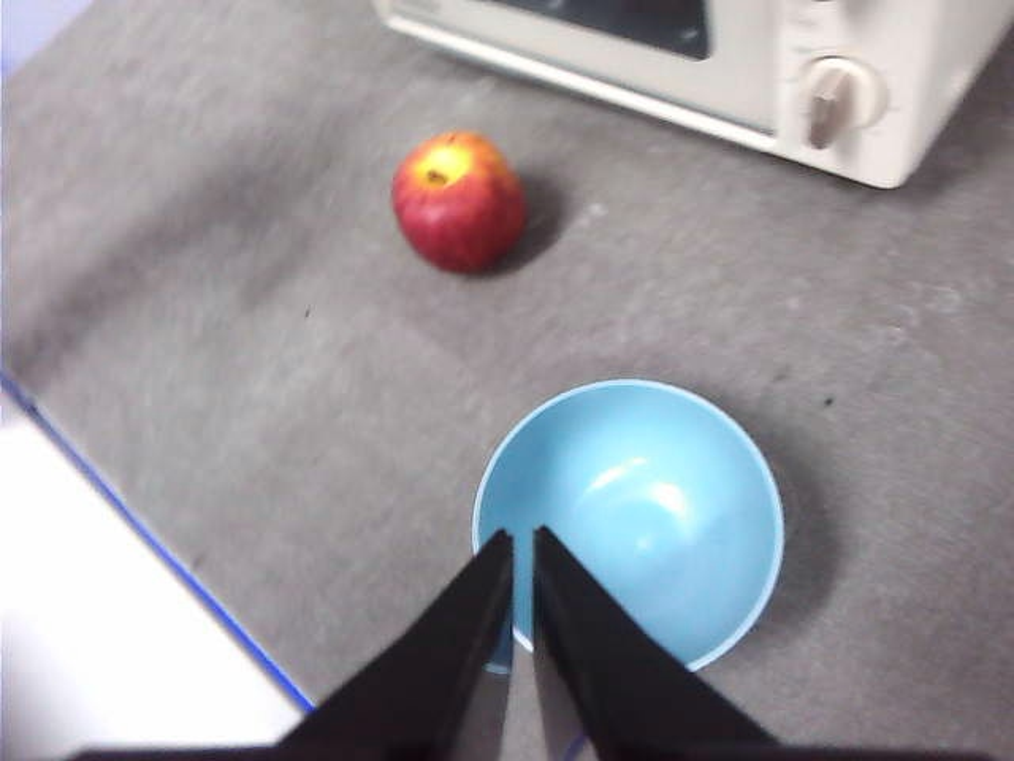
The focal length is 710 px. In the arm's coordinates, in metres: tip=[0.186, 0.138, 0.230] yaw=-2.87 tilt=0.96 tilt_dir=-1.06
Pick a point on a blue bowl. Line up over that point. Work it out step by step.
Blue bowl: at (650, 482)
Where the gripper would land: (678, 705)
Offset right in the picture ≈ 0.000 m
Offset up in the picture ≈ 0.091 m
Picture right, in the arm's axes = (cos(yaw), sin(yaw)) = (cos(-2.87), sin(-2.87)) = (-0.963, -0.268)
Picture up, in the arm's axes = (-sin(yaw), cos(yaw)) = (0.268, -0.963)
Move = offset right × picture right + offset up × picture up = 0.000 × (-0.963, -0.268) + 0.091 × (0.268, -0.963) = (0.024, -0.088) m
Target = tip + move = (0.186, 0.138) + (0.024, -0.088) = (0.210, 0.050) m
Length of the move = √(0.024² + (-0.088)²) = 0.091 m
Lined up before moving (within 0.02 m)? 0.091 ≥ 0.02, so no
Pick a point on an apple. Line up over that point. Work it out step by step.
Apple: at (455, 191)
Where the gripper would land: (678, 705)
Offset right in the picture ≈ -0.080 m
Offset up in the picture ≈ 0.239 m
Picture right, in the arm's axes = (cos(yaw), sin(yaw)) = (cos(-2.87), sin(-2.87)) = (-0.963, -0.268)
Picture up, in the arm's axes = (-sin(yaw), cos(yaw)) = (0.268, -0.963)
Move = offset right × picture right + offset up × picture up = -0.080 × (-0.963, -0.268) + 0.239 × (0.268, -0.963) = (0.141, -0.209) m
Target = tip + move = (0.186, 0.138) + (0.141, -0.209) = (0.327, -0.071) m
Length of the move = √(0.141² + (-0.209)²) = 0.252 m
Lined up before moving (within 0.02 m)? 0.252 ≥ 0.02, so no
